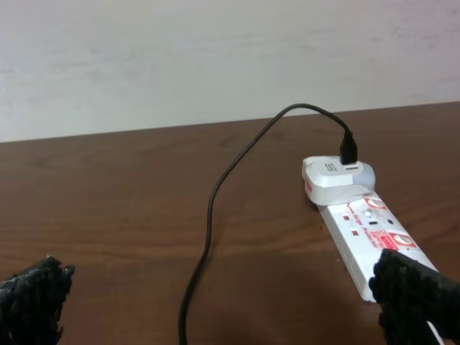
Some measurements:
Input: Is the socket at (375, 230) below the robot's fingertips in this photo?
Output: No.
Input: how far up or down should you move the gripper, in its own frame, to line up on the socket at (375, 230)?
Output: Move 4.1 inches down.
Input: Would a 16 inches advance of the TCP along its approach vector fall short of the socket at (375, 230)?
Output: no
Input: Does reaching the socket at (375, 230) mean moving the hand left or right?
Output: Pretty sure it's right.
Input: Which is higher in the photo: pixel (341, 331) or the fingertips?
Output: The fingertips are higher in the photo.
